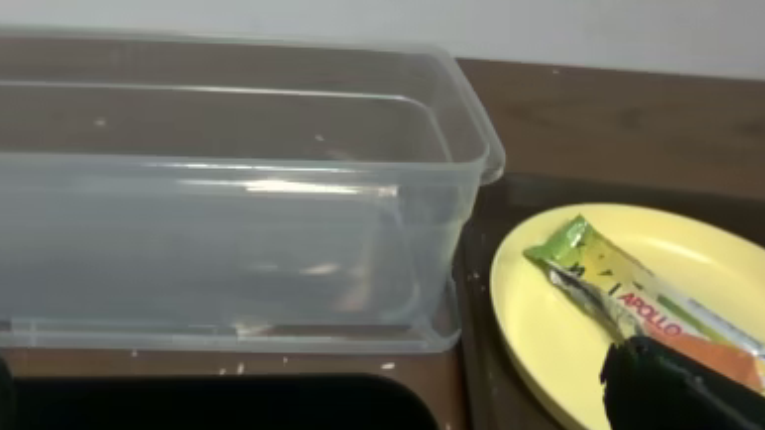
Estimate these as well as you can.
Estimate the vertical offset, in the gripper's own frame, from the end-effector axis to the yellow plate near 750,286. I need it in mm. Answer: 147 mm down
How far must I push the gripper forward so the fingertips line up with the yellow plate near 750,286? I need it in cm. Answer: around 20.6 cm
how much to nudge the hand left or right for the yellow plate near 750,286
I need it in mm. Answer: 241 mm to the right
